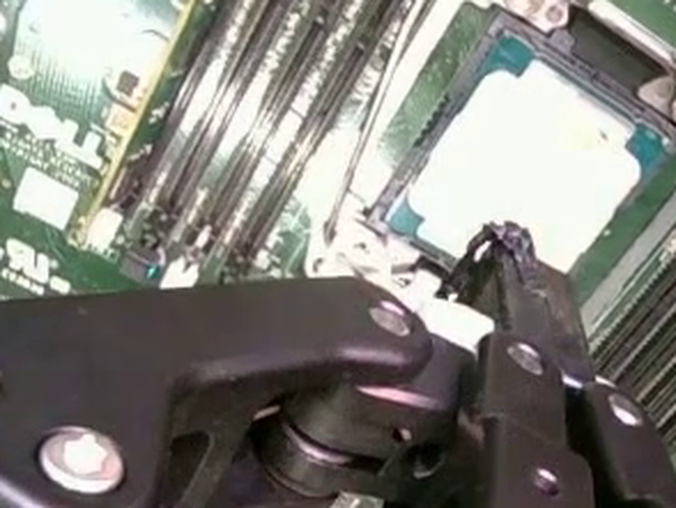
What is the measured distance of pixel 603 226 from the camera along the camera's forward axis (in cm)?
21.3

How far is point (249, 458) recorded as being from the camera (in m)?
0.110

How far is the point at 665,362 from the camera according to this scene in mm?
231

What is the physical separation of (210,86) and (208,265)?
1.67 inches

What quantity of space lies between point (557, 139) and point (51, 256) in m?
0.131

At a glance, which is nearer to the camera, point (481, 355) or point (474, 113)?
point (481, 355)

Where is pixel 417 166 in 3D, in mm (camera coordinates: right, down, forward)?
(19, -20, 216)

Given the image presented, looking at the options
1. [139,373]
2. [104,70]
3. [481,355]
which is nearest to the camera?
[139,373]

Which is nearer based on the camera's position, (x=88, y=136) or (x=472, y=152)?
(x=472, y=152)

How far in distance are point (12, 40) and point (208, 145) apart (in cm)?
4.9

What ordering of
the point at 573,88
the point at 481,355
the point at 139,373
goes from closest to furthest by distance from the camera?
the point at 139,373
the point at 481,355
the point at 573,88

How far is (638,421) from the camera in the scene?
4.76 inches

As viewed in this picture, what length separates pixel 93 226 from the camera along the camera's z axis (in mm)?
215

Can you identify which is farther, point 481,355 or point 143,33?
point 143,33

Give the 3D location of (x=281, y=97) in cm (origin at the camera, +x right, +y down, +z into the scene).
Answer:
(-1.2, -3.5, 21.6)

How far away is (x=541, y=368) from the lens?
0.393 feet

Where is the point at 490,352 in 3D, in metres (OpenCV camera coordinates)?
(0.020, 0.013, 0.117)

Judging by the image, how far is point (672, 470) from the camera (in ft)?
0.366

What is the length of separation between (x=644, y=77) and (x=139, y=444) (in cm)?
16.3

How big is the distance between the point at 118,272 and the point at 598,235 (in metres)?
0.123

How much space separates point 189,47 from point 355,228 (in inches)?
2.16

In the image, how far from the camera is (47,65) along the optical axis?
22.3 centimetres

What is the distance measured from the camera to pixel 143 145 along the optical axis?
211mm
